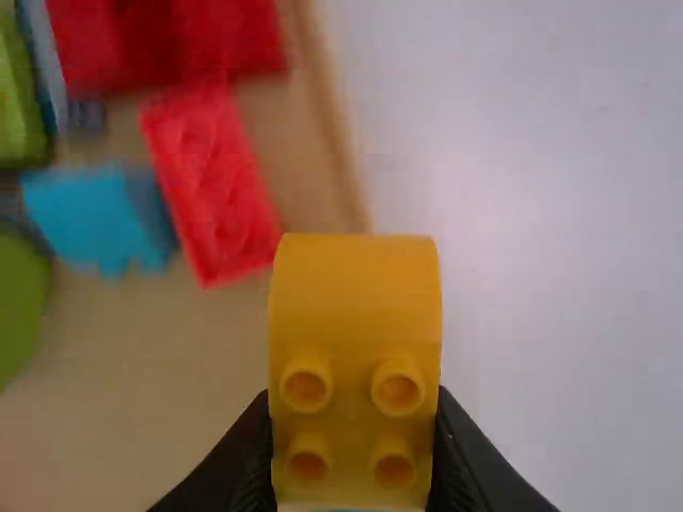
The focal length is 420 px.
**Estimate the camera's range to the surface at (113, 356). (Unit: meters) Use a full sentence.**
The surface at (113, 356) has a depth from the camera of 0.159 meters.

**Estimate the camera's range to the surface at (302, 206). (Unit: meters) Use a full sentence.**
The surface at (302, 206) has a depth from the camera of 0.146 meters.

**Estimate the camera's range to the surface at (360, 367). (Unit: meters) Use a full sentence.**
The surface at (360, 367) has a depth from the camera of 0.073 meters.

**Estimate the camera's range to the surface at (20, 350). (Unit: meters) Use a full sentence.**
The surface at (20, 350) has a depth from the camera of 0.151 meters.

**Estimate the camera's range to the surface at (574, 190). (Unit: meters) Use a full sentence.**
The surface at (574, 190) has a depth from the camera of 0.143 meters.

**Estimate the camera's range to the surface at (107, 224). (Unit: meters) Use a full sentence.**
The surface at (107, 224) has a depth from the camera of 0.125 meters.

